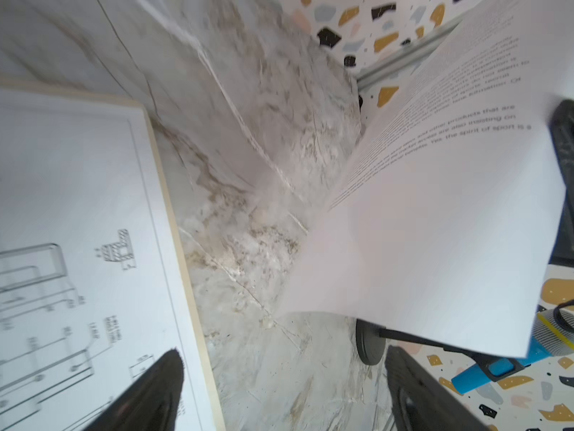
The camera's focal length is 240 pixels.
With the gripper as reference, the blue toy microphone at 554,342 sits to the right.
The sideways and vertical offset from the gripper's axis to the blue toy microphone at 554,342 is 34.3 cm to the right and 17.0 cm down.
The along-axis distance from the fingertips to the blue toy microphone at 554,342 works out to 14.7 cm.
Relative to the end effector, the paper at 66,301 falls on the left.
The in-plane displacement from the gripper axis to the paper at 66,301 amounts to 13.8 cm to the left and 2.1 cm down.
